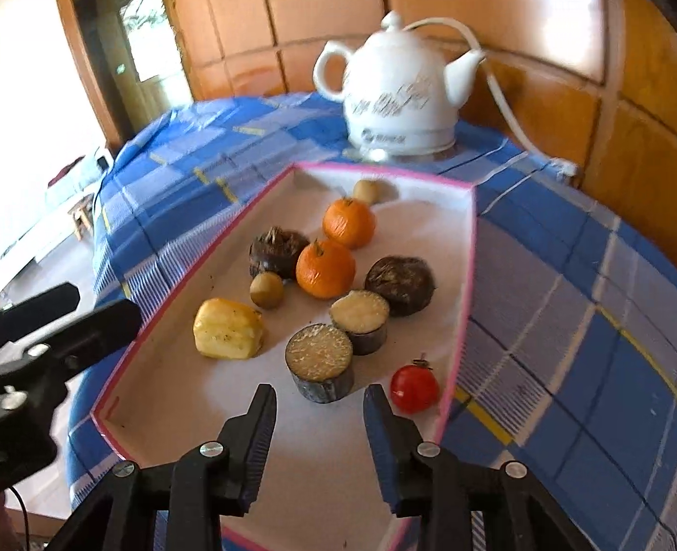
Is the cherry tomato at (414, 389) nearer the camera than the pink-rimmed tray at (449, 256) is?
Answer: yes
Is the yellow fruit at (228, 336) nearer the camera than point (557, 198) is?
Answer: yes
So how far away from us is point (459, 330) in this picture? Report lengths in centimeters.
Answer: About 15.3cm from the camera.
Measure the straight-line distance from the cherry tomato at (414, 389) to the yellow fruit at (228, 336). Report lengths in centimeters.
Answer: About 11.2cm, straight-line.
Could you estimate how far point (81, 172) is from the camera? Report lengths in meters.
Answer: Depth: 1.383m.
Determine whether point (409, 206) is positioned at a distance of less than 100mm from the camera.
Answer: no
